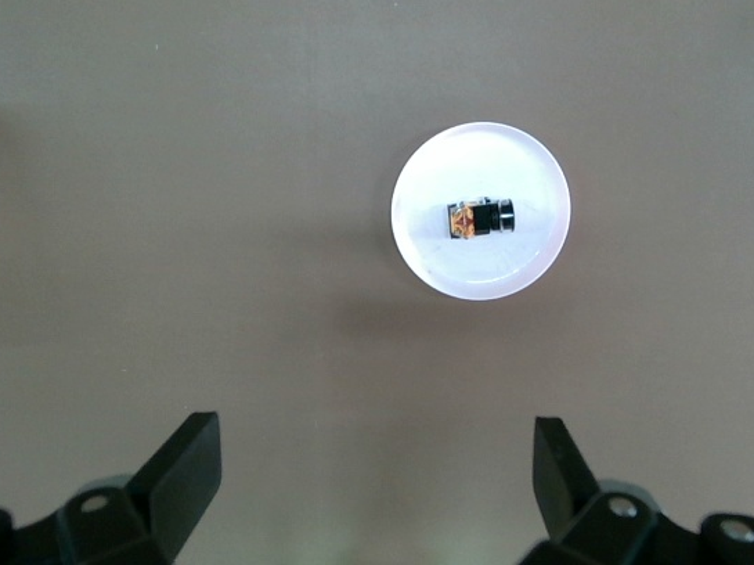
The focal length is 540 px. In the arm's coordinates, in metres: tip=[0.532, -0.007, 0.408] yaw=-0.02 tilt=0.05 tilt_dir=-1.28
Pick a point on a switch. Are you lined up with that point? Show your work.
Switch: at (480, 218)
Where the gripper would land: (396, 230)
Gap right in the image ≈ 0.085 m
Gap up in the image ≈ 0.013 m
Image right, in the arm's axes = (cos(yaw), sin(yaw)) = (cos(-0.02), sin(-0.02)) = (1.000, -0.020)
Image up, in the arm's axes = (-sin(yaw), cos(yaw)) = (0.020, 1.000)
Move = gap right × image right + gap up × image up = 0.085 × (1.000, -0.020) + 0.013 × (0.020, 1.000) = (0.085, 0.011) m
Target = tip + move = (0.532, -0.007) + (0.085, 0.011) = (0.617, 0.004) m
Distance to move = √(0.085² + 0.011²) = 0.086 m
Lined up (within 0.02 m)? 0.086 ≥ 0.02, so no
